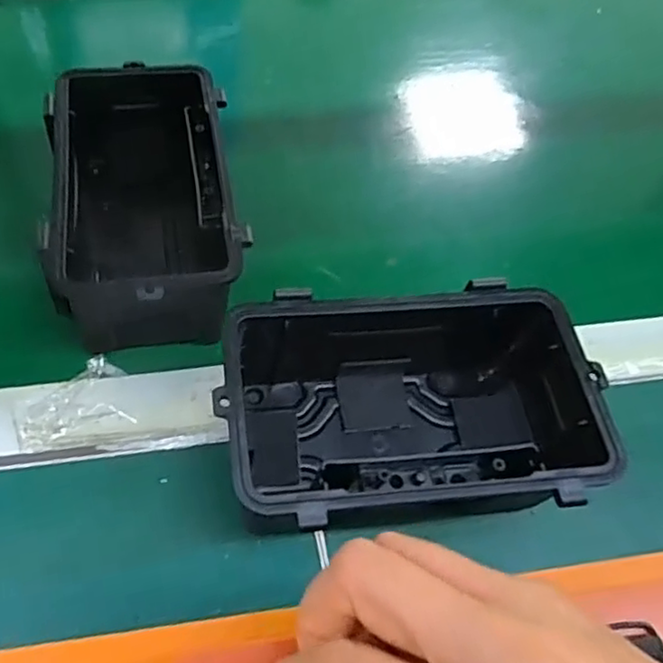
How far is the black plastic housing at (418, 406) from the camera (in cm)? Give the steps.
Edges: (213, 414), (605, 376)
Physical span ≈ 20.2 cm
Span in the image = √((605 − 213)² + (414 − 376)²) = 394 px
Focal length ≈ 650 px
Distance = focal length × physical span ÷ span in the image = 650 × 20.2 ÷ 394 = 33.3 cm
